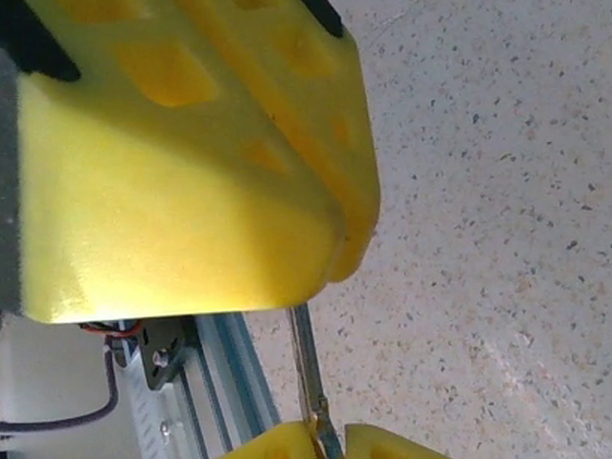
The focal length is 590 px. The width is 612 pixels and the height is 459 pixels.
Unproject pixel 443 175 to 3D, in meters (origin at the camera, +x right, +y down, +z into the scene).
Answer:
(0.062, -0.024, 0.263)

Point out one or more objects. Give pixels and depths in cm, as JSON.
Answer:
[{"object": "key", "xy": [306, 361], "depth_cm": 9.4}]

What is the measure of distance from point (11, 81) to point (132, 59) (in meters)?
0.014

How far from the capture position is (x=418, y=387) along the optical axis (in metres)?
0.256

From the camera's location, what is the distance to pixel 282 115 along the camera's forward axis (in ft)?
0.257

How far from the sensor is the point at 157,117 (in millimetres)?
63

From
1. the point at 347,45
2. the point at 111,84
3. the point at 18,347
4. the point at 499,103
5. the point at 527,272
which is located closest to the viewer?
the point at 111,84

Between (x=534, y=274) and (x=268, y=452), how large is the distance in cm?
16.8

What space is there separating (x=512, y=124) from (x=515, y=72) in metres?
0.023

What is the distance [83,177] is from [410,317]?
221 mm

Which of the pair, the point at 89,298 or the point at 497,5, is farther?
the point at 497,5

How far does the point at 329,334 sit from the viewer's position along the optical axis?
0.309 metres

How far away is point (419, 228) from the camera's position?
10.62 inches

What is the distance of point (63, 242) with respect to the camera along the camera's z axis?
0.217ft

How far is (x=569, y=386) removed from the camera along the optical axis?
0.203 metres

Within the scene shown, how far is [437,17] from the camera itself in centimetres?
28.1

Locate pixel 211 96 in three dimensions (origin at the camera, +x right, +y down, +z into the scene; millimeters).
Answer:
(-11, -16, 71)

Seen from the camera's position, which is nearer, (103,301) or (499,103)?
(103,301)
